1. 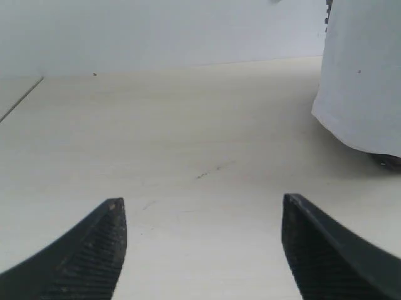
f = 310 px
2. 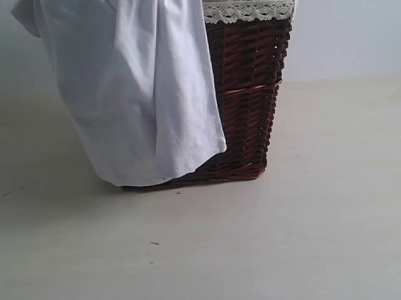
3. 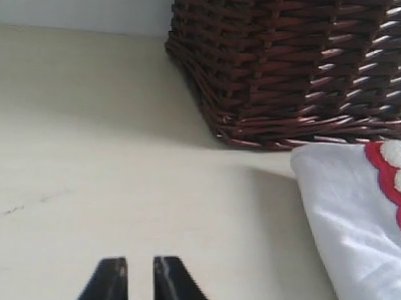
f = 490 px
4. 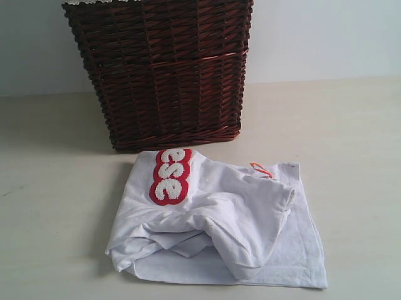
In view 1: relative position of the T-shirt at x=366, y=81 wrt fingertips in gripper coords 0.168 meters right / 0.012 meters up / 0.214 meters forward.
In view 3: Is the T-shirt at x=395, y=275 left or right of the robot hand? Right.
